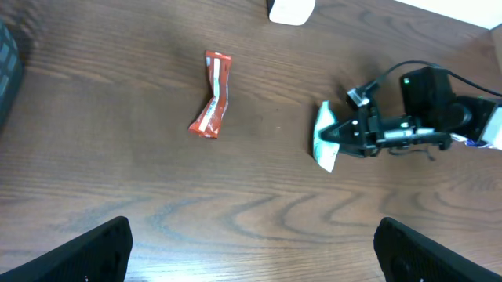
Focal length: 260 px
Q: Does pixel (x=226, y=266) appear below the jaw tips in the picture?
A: Yes.
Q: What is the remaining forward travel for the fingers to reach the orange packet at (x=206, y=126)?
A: Roughly 32.7 centimeters ahead of the tips.
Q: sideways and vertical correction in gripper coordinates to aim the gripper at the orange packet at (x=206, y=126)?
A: To center the orange packet at (x=206, y=126) on the tool axis, the gripper moves 7.9 centimeters to the left and 9.5 centimeters down.
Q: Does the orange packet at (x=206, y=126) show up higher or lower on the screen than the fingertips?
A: The orange packet at (x=206, y=126) is higher in the photo.
